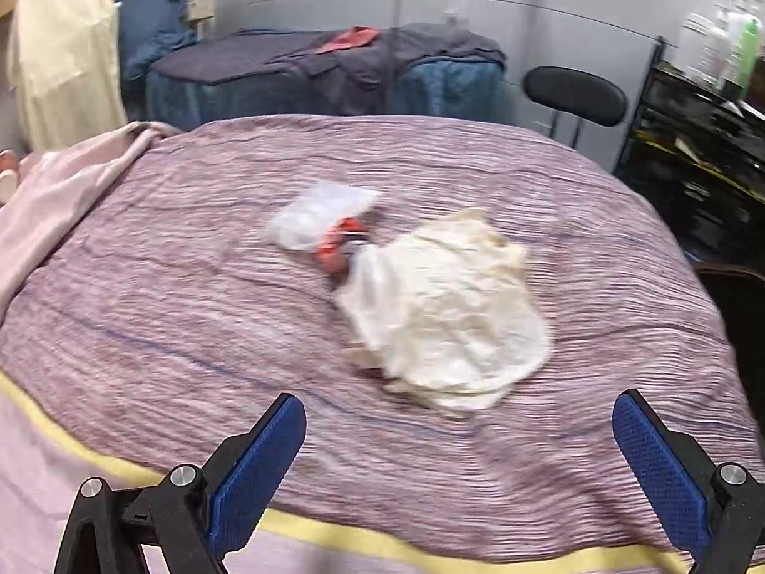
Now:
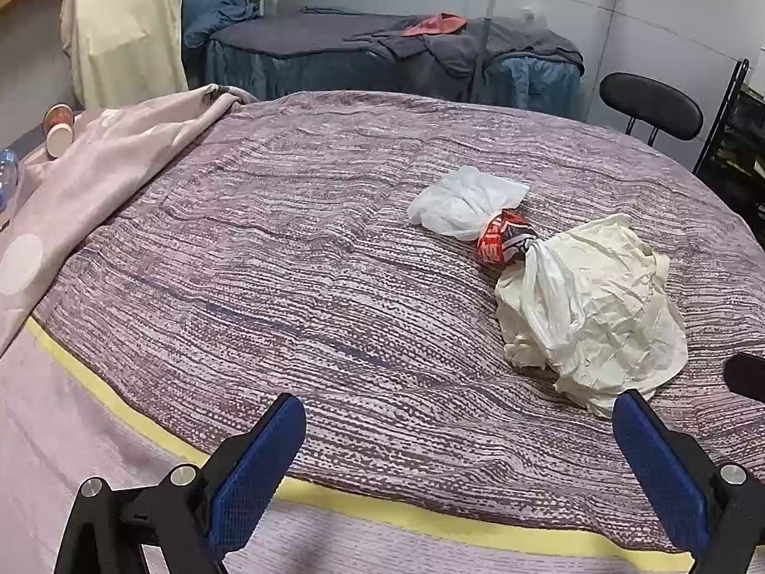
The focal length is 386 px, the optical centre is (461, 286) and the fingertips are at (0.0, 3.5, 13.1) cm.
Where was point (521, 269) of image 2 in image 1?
[352, 275]
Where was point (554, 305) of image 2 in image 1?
[377, 307]
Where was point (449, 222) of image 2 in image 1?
[298, 236]
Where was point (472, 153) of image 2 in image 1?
[344, 165]
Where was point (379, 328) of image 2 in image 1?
[224, 340]
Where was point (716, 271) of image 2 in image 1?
[592, 254]
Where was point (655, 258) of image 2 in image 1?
[508, 249]
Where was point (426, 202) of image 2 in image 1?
[279, 220]
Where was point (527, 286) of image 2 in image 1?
[355, 290]
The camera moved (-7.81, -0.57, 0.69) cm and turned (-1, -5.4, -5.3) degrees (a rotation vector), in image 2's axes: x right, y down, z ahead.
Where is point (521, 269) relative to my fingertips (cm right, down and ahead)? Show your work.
Match in image 1: (352, 275)
Lens distortion: small
Corrected for the turn = (352, 275) rotated by (1, 5.4, 5.3) degrees = (392, 260)
Disparity in x = 392 - 521 = -129 px
Pixels from centre = 392 - 461 = -69 px
Depth = (focal length * move right - pixels from centre * move ahead) / disparity = (386 * (-7.81) - (-69) * 0.69) / (-129) = (-3014.66 - (-47.61)) / (-129) = -2967.05 / (-129) = 23.0 cm
Right of the camera = (x - centre x) * depth / focal length = (521 - 461) * 23.0 / 386 = 3.6 cm
Down from the camera = (y - centre y) * depth / focal length = (269 - 286) * 23.0 / 386 = -1.0 cm
Offset = (right, down, depth) - fingertips = (3.6, -1.0, 23.0) - (0.0, 3.5, 13.1) = (3.6, -4.5, 9.9) cm
Between the fingers? no
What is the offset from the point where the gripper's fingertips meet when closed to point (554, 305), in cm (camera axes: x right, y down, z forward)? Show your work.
Match in image 1: (377, 307)
Lens distortion: small
Corrected for the turn = (377, 307) rotated by (1, 5.4, 5.3) degrees = (413, 294)
Disparity in x = 413 - 554 = -141 px
Pixels from centre = 413 - 461 = -48 px
Depth = (focal length * move right - pixels from centre * move ahead) / disparity = (386 * (-7.81) - (-48) * 0.69) / (-141) = (-3014.66 - (-33.12)) / (-141) = -2981.54 / (-141) = 21.1 cm
Right of the camera = (x - centre x) * depth / focal length = (554 - 461) * 21.1 / 386 = 5.1 cm
Down from the camera = (y - centre y) * depth / focal length = (305 - 286) * 21.1 / 386 = 1.0 cm
Offset = (right, down, depth) - fingertips = (5.1, 1.0, 21.1) - (0.0, 3.5, 13.1) = (5.1, -2.5, 8.0) cm
Between the fingers? no
